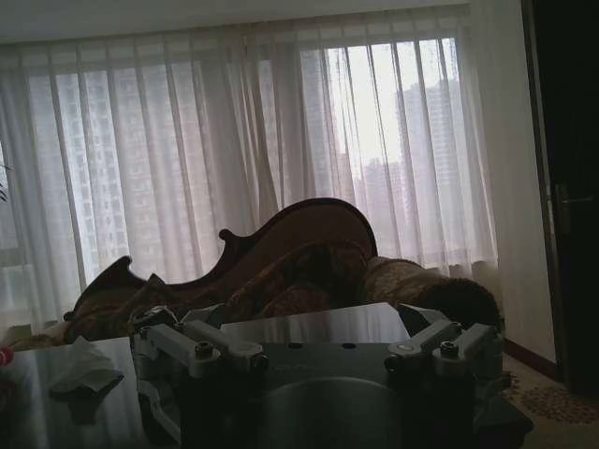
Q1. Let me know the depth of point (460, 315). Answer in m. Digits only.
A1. 1.139

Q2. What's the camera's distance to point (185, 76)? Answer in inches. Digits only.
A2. 98.3

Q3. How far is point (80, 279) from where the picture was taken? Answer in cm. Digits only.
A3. 248.0

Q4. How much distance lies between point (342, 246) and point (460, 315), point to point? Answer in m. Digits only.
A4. 0.687

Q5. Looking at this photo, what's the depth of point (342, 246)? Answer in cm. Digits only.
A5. 173.1

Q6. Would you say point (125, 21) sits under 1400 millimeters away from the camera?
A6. no

